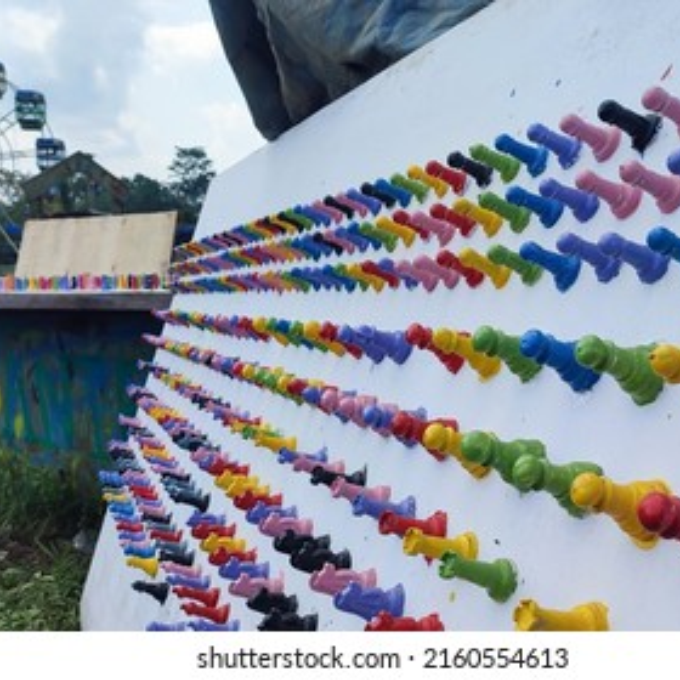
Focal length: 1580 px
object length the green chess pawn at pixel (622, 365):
4.4 cm
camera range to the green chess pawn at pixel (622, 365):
73.0 cm
